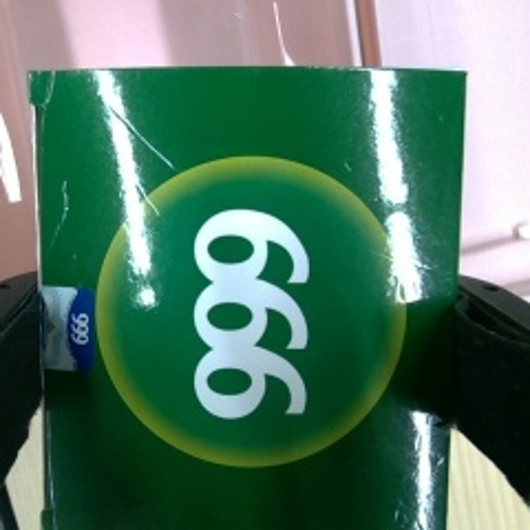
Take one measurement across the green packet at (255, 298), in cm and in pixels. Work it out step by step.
Real size: about 6.1 cm
Edges: (89, 298), (453, 298)
Size in pixels = 453 - 89 = 364 px
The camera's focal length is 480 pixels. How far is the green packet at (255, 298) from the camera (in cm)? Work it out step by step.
Depth = focal length * real size / size in pixels = 480 * 6.1 / 364 = 8.0 cm
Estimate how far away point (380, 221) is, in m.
0.076
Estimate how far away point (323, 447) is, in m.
0.082
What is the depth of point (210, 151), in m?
0.076
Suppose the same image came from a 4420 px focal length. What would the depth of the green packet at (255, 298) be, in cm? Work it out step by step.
Depth = focal length * real size / size in pixels = 4420 * 6.1 / 364 = 74.1 cm
